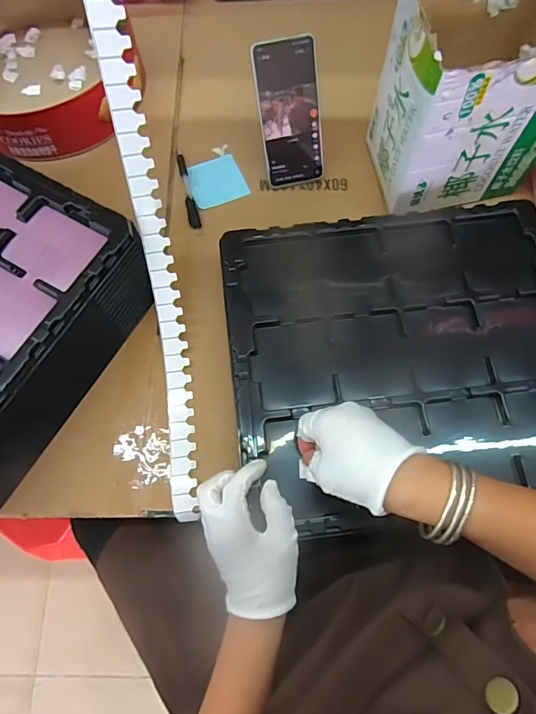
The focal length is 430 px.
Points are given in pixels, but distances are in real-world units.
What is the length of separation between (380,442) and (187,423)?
0.241 metres

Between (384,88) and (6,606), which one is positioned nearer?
(384,88)

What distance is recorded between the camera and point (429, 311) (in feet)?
1.567

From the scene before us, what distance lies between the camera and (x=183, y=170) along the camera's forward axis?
0.615 metres

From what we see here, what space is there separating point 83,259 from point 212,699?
42.9 cm

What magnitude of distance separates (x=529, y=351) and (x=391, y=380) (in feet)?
0.506

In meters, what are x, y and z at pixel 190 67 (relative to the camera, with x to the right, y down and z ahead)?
(-0.124, -0.459, 0.688)

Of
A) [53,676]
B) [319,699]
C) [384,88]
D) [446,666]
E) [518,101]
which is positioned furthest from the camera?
[53,676]

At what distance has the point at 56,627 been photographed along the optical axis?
1.107 metres

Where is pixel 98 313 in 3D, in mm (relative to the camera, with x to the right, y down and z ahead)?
(-192, -49, 492)

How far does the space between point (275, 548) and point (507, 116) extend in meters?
0.496

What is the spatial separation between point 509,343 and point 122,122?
1.468 ft

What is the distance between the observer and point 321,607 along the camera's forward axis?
0.390 m

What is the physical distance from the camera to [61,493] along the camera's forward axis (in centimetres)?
48.6

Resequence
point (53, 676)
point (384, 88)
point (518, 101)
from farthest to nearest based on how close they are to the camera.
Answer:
point (53, 676), point (384, 88), point (518, 101)

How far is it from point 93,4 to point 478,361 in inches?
18.62

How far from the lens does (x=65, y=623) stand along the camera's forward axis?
3.684 feet

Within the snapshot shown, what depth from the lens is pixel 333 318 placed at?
47.9 centimetres

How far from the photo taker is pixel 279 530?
383mm

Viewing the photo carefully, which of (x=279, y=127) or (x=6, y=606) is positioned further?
(x=6, y=606)

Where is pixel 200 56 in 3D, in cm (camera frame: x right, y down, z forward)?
(-10.8, -48.2, 69.6)

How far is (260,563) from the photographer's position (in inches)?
14.76

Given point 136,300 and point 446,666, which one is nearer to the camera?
point 446,666
